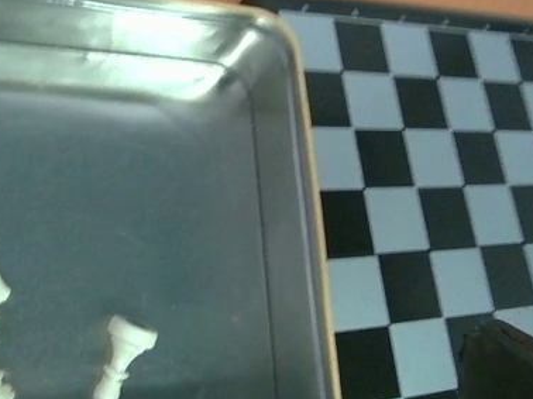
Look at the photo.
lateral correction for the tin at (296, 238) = right
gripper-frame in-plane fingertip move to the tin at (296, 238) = right 4 centimeters; down 5 centimeters
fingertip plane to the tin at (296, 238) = 12 centimeters
